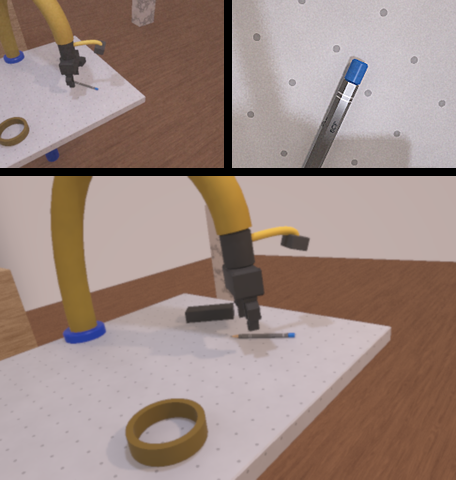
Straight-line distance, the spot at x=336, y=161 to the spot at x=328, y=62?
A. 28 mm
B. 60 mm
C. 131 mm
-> B
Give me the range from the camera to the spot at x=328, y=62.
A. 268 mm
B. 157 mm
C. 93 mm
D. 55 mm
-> B
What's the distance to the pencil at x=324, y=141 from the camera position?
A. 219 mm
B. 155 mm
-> B
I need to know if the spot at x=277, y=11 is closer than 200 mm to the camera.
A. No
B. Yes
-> B
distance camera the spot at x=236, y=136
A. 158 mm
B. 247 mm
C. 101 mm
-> A
